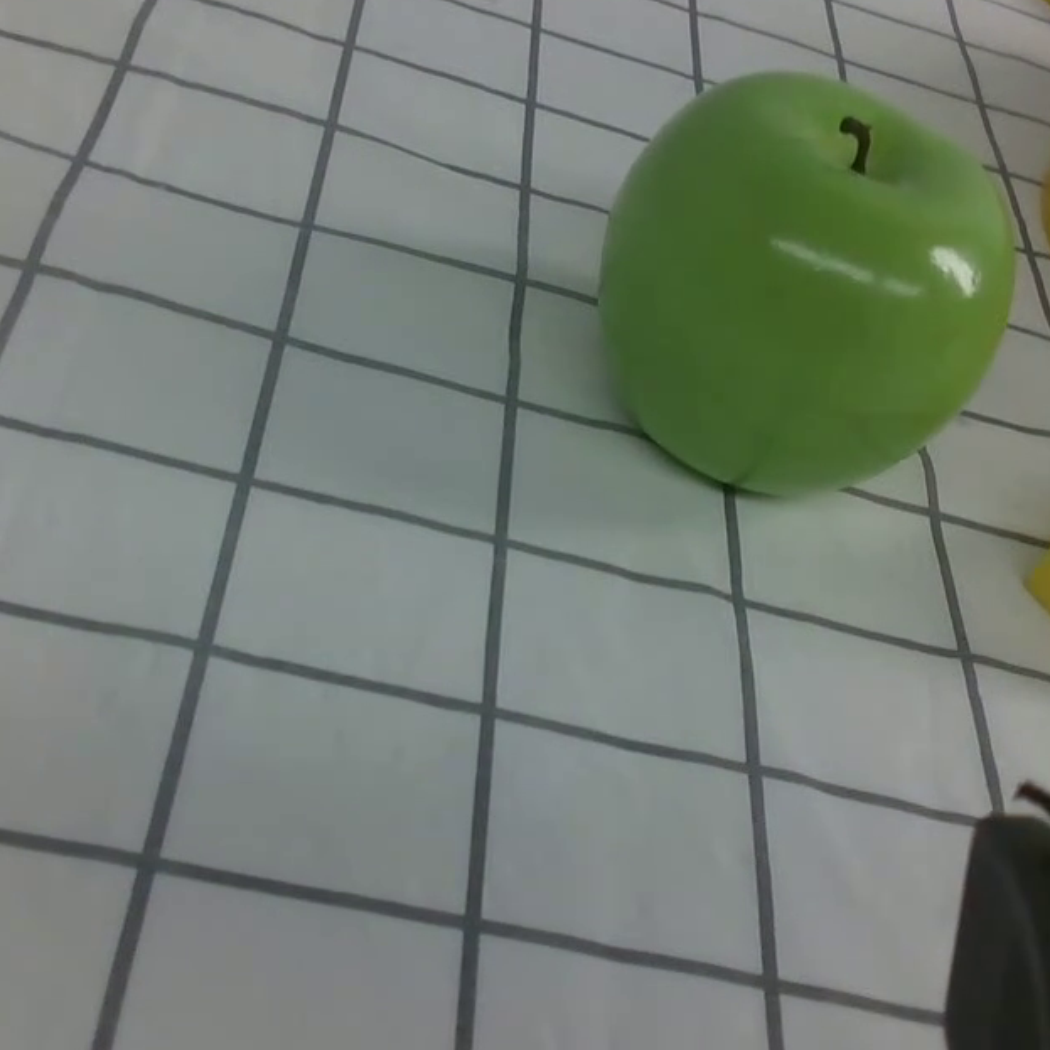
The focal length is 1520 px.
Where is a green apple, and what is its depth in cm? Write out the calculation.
Position in the image: (806, 260)
Opposite edges: (705, 474), (889, 106)
Size in pixels = √((889 - 705)² + (474 - 106)²) = 411 px
True size ≈ 7.7 cm
Distance = focal length · true size / size in pixels = 1520 · 7.7 / 411 = 28.5 cm
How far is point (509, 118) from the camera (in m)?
0.382
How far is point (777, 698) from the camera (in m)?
0.274
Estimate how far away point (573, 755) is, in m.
0.251
